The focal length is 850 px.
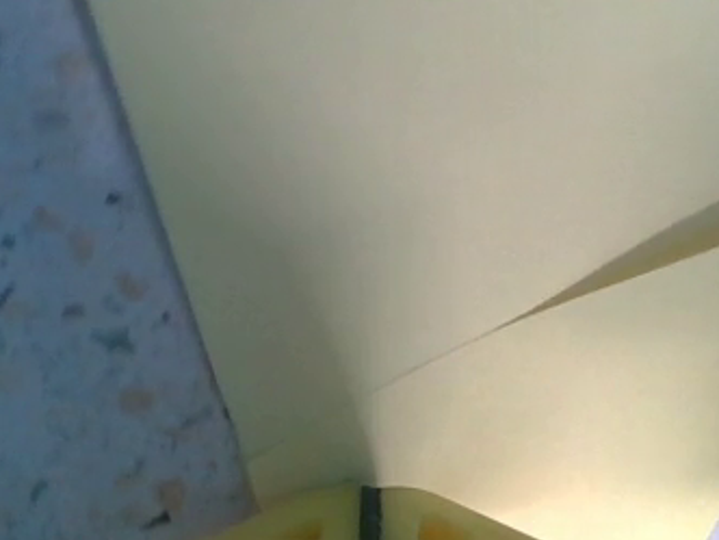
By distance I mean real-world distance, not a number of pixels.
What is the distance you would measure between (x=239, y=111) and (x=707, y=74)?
0.182 ft

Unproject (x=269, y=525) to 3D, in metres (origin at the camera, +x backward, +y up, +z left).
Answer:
(-0.081, -0.024, 0.009)

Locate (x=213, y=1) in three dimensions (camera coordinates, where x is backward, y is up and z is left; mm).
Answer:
(-71, 23, 13)

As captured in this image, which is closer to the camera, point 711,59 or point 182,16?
point 182,16

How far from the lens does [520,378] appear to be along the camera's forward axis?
9.9 centimetres

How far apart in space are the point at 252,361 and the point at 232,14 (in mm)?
33

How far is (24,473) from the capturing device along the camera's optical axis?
0.079 metres

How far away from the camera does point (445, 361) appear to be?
0.094 metres

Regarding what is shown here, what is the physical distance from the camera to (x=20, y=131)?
0.069 metres

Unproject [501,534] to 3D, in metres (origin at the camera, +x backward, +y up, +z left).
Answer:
(-0.079, -0.024, -0.013)

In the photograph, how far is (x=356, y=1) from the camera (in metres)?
0.077

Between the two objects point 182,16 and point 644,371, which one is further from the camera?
point 644,371

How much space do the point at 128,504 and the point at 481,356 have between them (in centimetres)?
4.1

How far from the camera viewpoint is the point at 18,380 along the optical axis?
7.6 cm

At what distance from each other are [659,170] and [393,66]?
0.122 ft

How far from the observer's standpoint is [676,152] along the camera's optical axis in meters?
0.098

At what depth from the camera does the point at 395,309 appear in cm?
8.9

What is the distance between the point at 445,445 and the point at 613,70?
4.6 cm

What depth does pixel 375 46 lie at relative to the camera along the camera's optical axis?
0.079 meters

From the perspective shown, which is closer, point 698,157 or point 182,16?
point 182,16

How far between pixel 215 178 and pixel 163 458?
2.8cm
